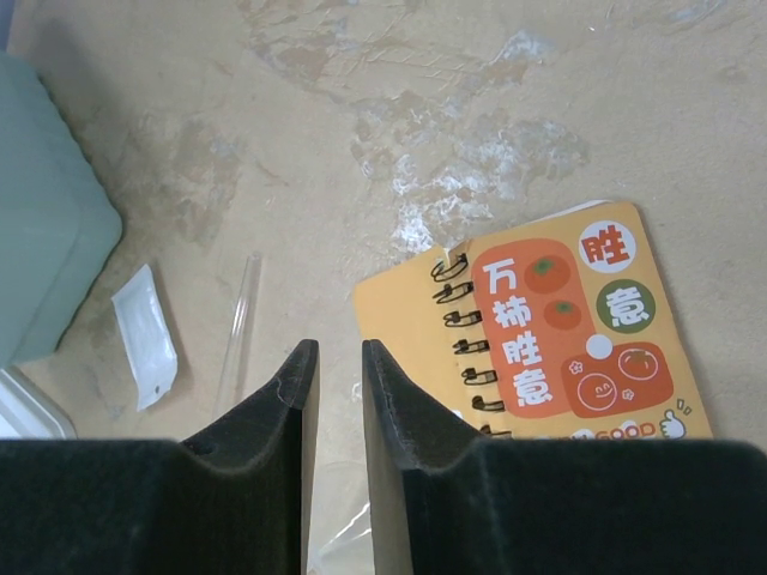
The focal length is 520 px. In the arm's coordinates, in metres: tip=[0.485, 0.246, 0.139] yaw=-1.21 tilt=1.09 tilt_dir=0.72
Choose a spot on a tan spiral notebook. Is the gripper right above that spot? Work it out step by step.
Tan spiral notebook: pixel (520, 320)
Where the gripper would land: (460, 346)
Offset right in the picture ≈ 0.025 m
Offset up in the picture ≈ 0.011 m
Picture right, in the arm's axes = (cos(yaw), sin(yaw)) = (cos(-1.21), sin(-1.21)) = (0.353, -0.936)
Picture up, in the arm's axes = (-sin(yaw), cos(yaw)) = (0.936, 0.353)
Move = offset right × picture right + offset up × picture up = 0.025 × (0.353, -0.936) + 0.011 × (0.936, 0.353) = (0.019, -0.020) m
Goal = tip + move = (0.485, 0.246) + (0.019, -0.020) = (0.504, 0.226) m
Distance to move = √(0.019² + (-0.020)²) = 0.028 m
Lined up (within 0.02 m)? 0.028 ≥ 0.02, so no
